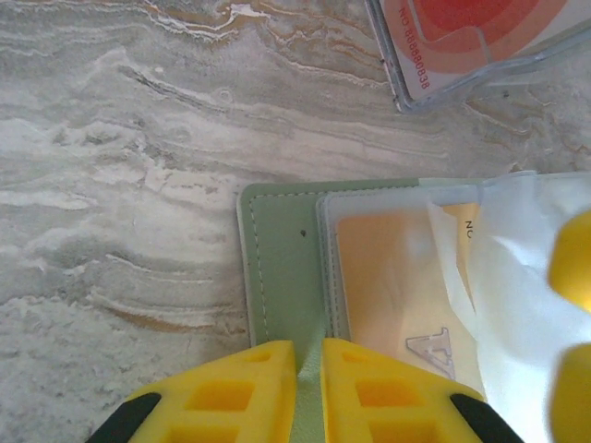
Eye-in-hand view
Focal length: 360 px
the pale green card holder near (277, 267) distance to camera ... 3.8 inches
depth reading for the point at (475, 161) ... 5.4 inches
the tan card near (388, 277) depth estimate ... 4.1 inches
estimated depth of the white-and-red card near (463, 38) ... 4.2 inches
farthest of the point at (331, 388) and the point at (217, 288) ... the point at (217, 288)
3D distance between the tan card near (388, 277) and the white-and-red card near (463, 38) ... 2.9 inches
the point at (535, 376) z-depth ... 4.9 inches
